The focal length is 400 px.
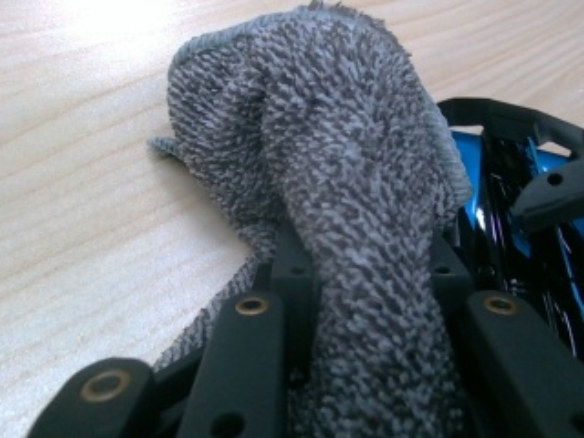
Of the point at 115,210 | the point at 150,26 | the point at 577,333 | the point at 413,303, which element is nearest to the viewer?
the point at 413,303

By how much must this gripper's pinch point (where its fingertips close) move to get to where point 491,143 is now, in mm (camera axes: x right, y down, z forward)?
(46, -31, 7)

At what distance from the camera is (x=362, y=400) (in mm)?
58

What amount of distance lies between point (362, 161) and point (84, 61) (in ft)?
0.356

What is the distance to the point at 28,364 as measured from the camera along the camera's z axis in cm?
9.3

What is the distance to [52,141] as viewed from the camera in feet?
0.384

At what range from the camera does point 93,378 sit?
58mm

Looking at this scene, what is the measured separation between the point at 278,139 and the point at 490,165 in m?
0.073

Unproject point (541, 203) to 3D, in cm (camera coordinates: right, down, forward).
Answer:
(6.2, -0.4, 9.4)

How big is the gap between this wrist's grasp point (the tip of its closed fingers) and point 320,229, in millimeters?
46

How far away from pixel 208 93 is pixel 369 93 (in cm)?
3.7

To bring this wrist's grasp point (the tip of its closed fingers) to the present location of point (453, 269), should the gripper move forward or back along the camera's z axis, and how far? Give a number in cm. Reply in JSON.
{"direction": "back", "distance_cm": 4.1}

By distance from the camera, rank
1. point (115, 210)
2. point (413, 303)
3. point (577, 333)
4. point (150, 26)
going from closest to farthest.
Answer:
point (413, 303), point (577, 333), point (115, 210), point (150, 26)

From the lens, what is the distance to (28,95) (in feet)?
0.398

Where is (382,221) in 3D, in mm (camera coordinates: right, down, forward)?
(15, 0, 66)

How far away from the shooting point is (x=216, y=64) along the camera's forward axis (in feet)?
0.284

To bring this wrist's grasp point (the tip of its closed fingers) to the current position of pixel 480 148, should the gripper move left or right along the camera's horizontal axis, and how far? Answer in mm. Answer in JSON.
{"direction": "right", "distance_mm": 42}

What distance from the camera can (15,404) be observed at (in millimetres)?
89

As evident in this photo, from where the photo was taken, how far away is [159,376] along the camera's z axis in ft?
0.215

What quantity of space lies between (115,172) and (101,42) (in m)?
0.051

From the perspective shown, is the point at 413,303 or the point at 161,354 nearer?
the point at 413,303

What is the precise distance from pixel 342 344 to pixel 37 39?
0.136 metres

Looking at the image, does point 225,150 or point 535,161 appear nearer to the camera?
point 225,150

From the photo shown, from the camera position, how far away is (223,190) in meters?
0.097

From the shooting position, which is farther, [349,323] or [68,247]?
[68,247]

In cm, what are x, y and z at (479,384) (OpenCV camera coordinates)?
(3.0, 2.6, 6.1)

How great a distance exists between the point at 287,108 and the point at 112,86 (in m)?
0.081
